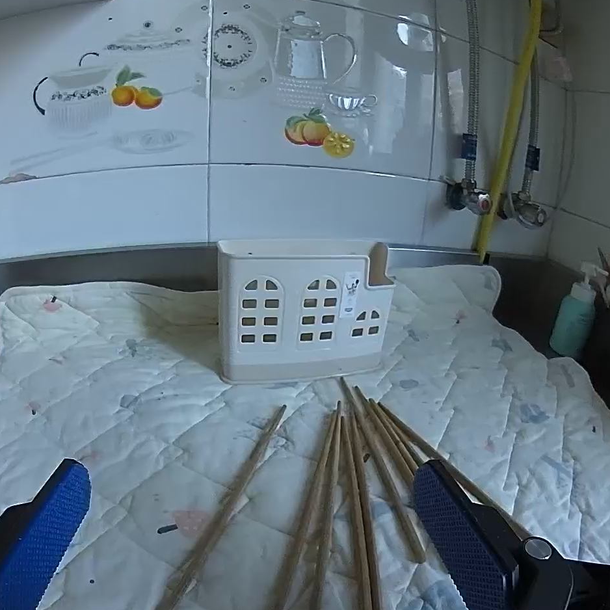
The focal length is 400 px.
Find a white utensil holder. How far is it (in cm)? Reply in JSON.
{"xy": [304, 309], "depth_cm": 40.2}
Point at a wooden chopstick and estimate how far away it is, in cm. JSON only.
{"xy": [209, 538], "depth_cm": 25.7}
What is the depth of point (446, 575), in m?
0.223
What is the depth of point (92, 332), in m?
0.506
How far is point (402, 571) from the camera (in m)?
0.231
